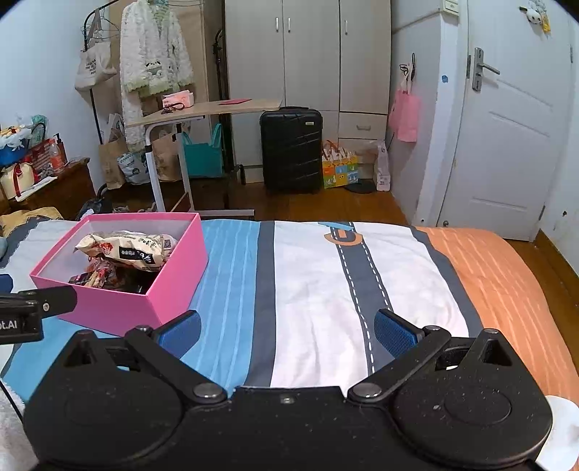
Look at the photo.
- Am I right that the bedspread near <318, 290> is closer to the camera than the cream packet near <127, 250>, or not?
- nope
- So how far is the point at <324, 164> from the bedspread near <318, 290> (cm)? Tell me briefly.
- Somewhere around 141.0 centimetres.
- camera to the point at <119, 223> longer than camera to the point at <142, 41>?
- nope
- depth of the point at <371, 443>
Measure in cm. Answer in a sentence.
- It's roughly 3.9 centimetres from the lens.
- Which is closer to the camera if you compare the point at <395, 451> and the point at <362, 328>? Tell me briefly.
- The point at <395, 451>, by the look of it.
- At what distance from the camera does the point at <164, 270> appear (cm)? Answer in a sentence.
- Its depth is about 33.3 centimetres.
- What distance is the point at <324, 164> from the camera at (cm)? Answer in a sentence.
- It's 168.9 centimetres away.
